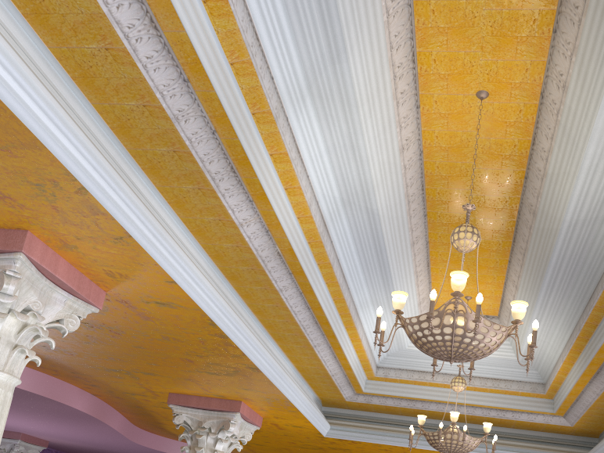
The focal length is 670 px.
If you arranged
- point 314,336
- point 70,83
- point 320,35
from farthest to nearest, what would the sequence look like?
1. point 314,336
2. point 320,35
3. point 70,83

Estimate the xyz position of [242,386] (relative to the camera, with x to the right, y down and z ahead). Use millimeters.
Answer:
(-711, 1875, 7809)

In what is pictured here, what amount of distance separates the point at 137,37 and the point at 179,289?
200 centimetres

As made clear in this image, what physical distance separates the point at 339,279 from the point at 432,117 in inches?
76.1

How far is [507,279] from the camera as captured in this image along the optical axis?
25.7 feet

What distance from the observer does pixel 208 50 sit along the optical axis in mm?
3893

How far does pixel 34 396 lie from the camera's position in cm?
917

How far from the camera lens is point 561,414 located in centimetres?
911

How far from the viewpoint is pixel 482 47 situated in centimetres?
485

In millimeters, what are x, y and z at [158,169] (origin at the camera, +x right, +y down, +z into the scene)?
(-954, -358, 4719)

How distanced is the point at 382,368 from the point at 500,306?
2081 millimetres

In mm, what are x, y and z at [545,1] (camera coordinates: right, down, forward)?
(1493, -1335, 4427)

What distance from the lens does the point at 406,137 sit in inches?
222

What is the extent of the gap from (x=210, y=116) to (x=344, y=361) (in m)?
4.95

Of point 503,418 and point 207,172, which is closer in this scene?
point 207,172

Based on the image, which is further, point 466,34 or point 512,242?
point 512,242

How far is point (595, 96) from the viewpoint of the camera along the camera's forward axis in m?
4.39

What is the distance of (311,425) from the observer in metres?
9.46

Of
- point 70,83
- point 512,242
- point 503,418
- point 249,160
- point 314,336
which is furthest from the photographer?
point 503,418

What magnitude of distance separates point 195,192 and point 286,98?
91 cm

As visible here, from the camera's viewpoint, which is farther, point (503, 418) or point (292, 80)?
point (503, 418)

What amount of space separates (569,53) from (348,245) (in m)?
2.72

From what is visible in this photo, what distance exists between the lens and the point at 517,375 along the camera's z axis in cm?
926
